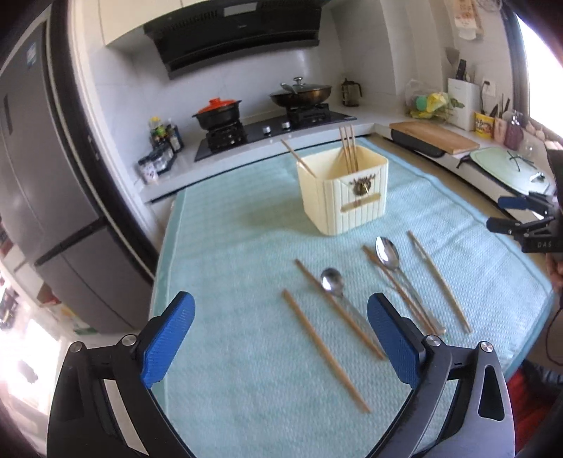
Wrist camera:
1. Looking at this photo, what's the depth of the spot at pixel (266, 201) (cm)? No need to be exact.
~57 centimetres
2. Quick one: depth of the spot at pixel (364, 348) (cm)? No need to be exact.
~25 centimetres
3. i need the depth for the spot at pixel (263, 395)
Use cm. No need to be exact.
~22 centimetres
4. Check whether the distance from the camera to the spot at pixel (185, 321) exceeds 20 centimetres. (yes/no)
no
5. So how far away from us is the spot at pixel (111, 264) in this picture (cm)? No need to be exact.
~79 centimetres
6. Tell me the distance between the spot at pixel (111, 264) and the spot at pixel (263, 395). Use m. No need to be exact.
~0.96 metres
